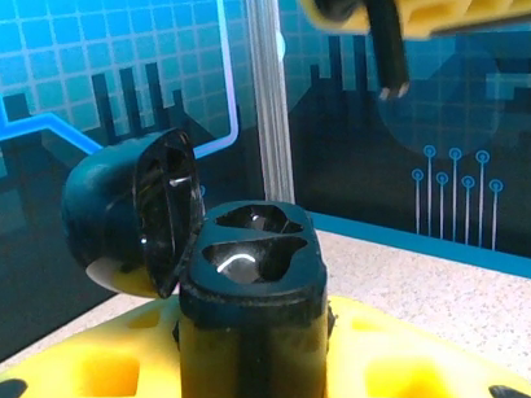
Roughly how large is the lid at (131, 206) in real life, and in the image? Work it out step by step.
Actual size ~ 2.4 cm
Edge pixels: (120, 144), (149, 296)
Size in pixels = sqrt((149 - 120)**2 + (296 - 144)**2) = 155 px
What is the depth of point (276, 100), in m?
0.863
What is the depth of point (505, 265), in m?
0.664
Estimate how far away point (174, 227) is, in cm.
8.5
